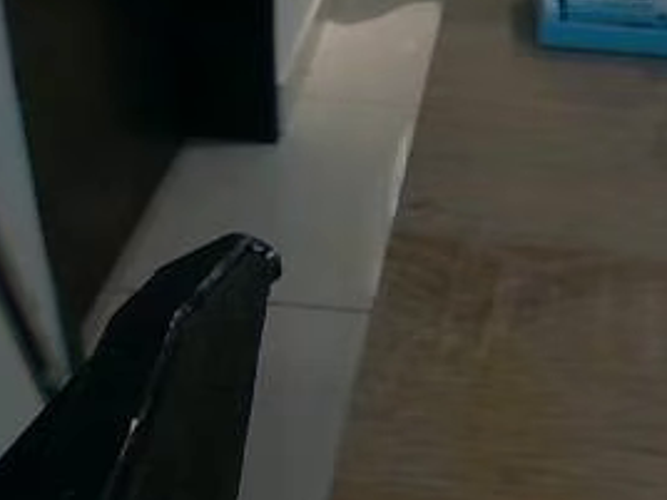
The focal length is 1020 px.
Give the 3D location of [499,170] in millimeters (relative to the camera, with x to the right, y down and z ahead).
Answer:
(59, -28, 360)

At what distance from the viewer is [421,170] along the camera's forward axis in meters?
0.360

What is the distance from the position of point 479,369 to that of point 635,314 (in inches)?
2.09

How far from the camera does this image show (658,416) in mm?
265

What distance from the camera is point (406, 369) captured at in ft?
0.930

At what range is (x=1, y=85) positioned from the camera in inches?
33.63

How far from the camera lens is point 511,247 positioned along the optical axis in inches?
12.76

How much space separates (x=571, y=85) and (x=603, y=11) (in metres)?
0.046

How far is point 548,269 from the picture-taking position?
31.5 cm

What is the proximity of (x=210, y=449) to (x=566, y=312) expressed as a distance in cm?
22.2

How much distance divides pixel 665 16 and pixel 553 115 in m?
0.086

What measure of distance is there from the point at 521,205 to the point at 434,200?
1.18 inches

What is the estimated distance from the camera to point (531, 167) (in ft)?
1.183

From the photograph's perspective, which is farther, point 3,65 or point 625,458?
point 3,65

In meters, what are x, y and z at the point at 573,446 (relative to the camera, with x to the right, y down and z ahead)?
(0.062, 0.050, 0.260)

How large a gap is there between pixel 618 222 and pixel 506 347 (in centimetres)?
7.5

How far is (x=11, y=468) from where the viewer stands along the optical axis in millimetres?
81

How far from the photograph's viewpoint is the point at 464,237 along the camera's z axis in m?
0.327

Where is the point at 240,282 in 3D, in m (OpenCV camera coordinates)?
(-0.008, 0.003, 0.100)
